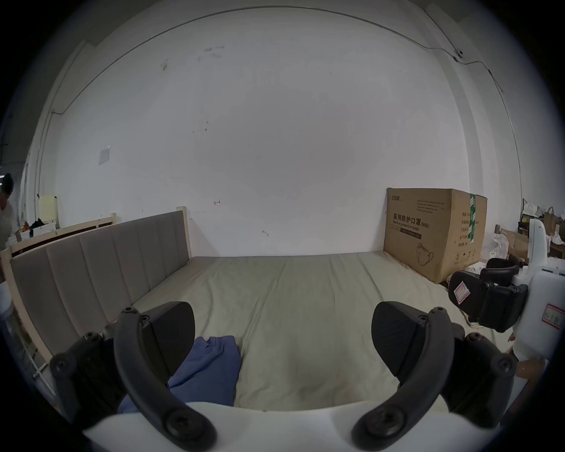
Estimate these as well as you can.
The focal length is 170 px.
**What depth would a depth sensor at the camera report for the spot at (x=422, y=280)?
[A] 141.9 cm
[B] 13.9 cm
[C] 30.2 cm
[D] 65.5 cm**
D

**Camera distance of the spot at (x=255, y=266)?
[A] 391.9 cm
[B] 195.4 cm
[C] 785.8 cm
[D] 97.5 cm**
D

**Which is the far one, the spot at (x=262, y=214) or the spot at (x=146, y=268)?
[A] the spot at (x=146, y=268)
[B] the spot at (x=262, y=214)**
B

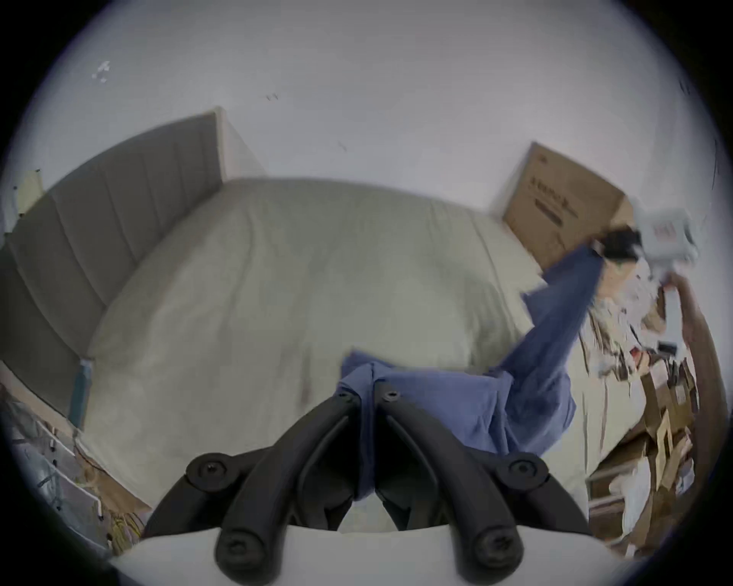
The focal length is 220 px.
**What depth would a depth sensor at the camera report for the spot at (x=273, y=417)?
[A] 39.1 cm
[B] 25.7 cm**
B

**Camera distance of the spot at (x=239, y=229)?
[A] 29.7 cm
[B] 54.5 cm**
B

**Which is the far one, the spot at (x=355, y=247) or the spot at (x=384, y=201)?
[A] the spot at (x=384, y=201)
[B] the spot at (x=355, y=247)**
A

